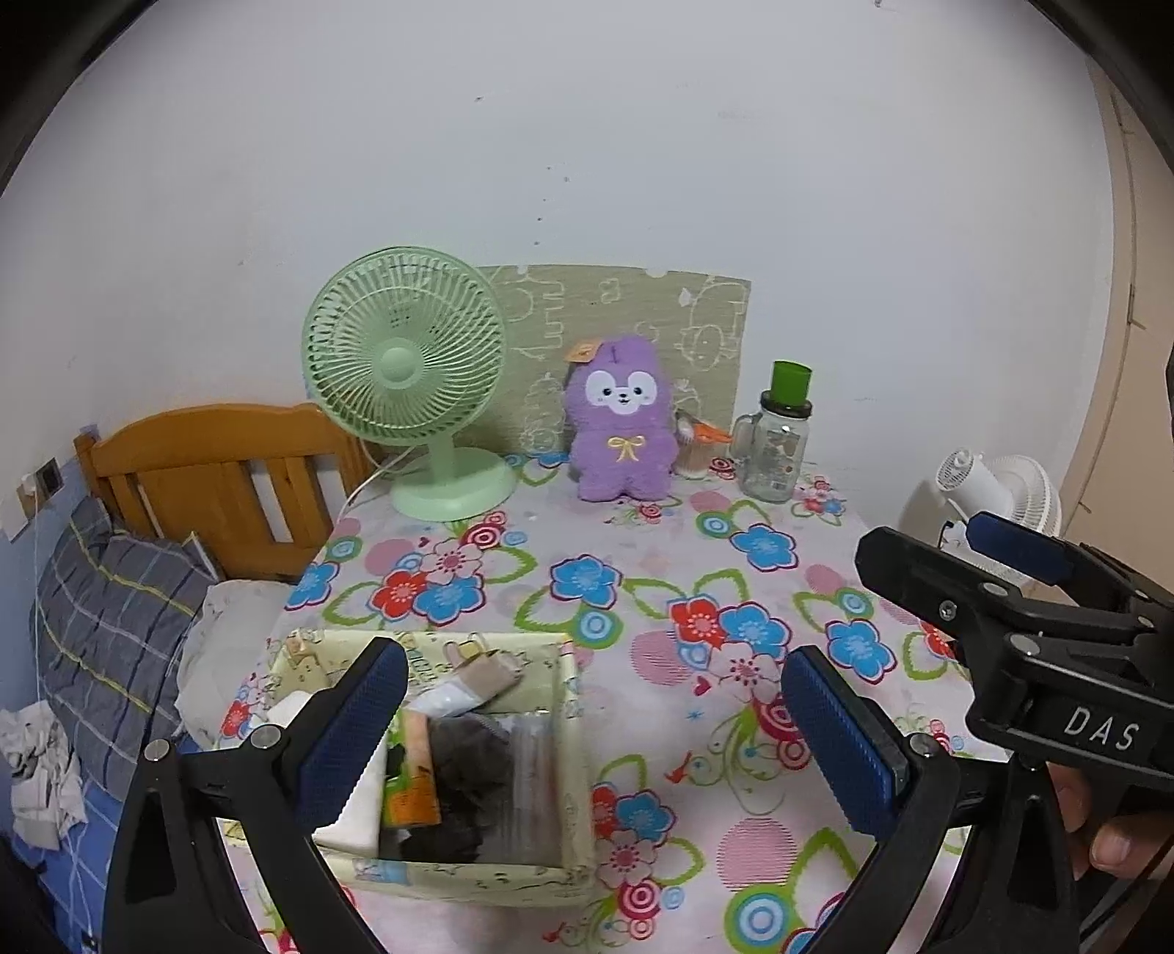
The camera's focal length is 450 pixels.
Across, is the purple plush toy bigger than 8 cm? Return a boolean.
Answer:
True
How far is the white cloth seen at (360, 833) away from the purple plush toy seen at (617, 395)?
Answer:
52.2 cm
